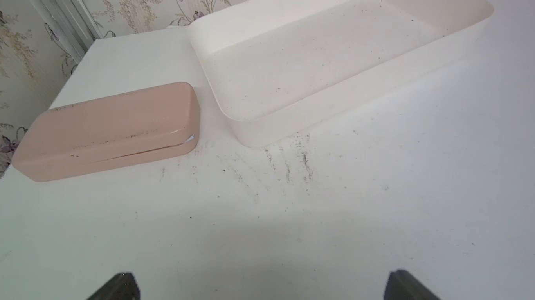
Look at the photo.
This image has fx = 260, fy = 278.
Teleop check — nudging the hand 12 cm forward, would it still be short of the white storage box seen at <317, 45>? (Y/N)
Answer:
Y
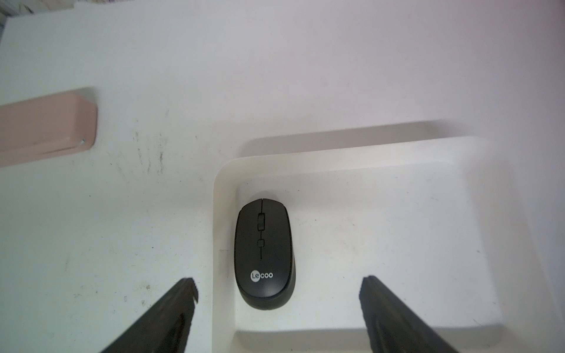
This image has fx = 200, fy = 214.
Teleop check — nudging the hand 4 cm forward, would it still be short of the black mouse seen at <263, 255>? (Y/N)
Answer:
Y
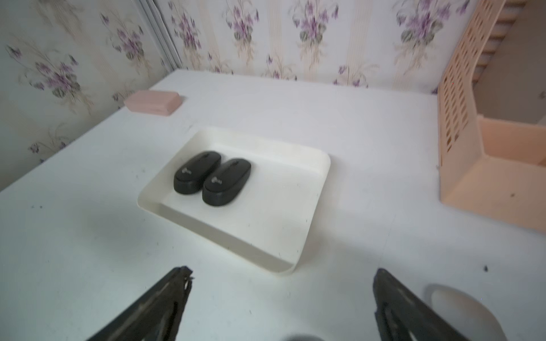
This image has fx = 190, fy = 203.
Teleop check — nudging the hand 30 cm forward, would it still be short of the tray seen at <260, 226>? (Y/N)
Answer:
N
